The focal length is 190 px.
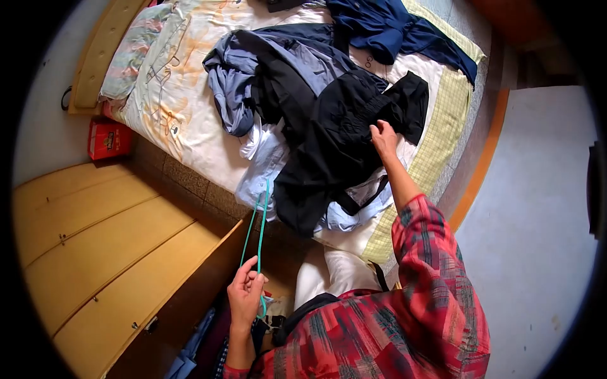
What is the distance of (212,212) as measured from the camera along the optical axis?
4.197ft

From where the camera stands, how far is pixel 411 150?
61.4 centimetres

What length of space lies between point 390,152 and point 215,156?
1.997 feet

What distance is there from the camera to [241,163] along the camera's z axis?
26.41 inches

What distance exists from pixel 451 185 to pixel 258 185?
1270 mm

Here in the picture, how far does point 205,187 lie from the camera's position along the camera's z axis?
1.243 metres

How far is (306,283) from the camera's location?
0.744m

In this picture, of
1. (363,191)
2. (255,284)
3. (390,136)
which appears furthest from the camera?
(363,191)

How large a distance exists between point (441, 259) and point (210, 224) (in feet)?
4.452

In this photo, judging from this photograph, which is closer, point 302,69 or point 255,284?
point 255,284

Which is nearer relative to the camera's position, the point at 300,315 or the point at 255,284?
the point at 255,284

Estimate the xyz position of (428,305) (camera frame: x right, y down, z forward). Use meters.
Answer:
(0.137, 0.129, 0.160)

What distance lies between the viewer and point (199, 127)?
0.655 metres

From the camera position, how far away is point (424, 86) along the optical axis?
540 millimetres

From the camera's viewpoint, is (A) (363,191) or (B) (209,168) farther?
(B) (209,168)

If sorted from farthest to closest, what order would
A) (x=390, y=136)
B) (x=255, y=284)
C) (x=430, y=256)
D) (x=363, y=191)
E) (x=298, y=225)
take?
(x=298, y=225)
(x=363, y=191)
(x=390, y=136)
(x=255, y=284)
(x=430, y=256)

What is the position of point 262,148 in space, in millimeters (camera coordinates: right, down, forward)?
(-151, -144, 616)

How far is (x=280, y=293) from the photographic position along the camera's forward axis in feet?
4.233

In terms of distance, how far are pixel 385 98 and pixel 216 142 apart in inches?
24.53

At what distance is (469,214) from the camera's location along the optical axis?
0.950m

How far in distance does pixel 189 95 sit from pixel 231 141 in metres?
0.314

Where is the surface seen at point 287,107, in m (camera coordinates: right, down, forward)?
(-0.058, -0.241, 0.513)

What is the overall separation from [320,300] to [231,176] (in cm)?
53.4
